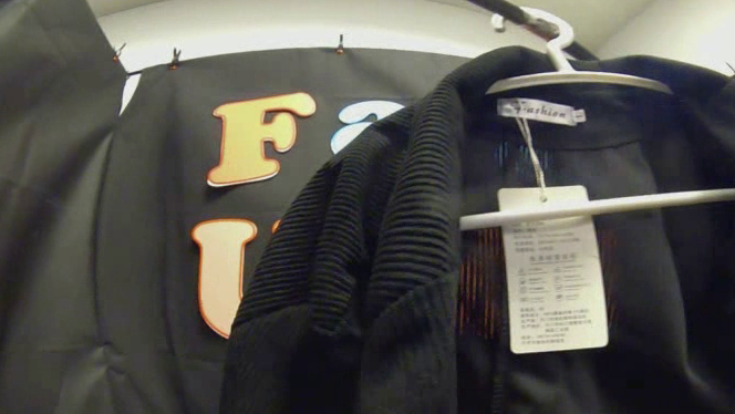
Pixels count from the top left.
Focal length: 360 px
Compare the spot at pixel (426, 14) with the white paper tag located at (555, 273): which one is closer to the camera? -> white paper tag located at (555, 273)
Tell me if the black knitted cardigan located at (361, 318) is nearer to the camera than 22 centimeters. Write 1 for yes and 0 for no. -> 1
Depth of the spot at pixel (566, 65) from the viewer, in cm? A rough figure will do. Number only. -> 18
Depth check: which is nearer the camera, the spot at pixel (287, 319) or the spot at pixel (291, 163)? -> spot at pixel (287, 319)
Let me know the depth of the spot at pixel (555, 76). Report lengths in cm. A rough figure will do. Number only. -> 17
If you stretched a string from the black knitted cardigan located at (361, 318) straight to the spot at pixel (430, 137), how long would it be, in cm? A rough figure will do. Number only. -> 9
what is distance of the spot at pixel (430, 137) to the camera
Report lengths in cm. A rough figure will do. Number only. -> 14
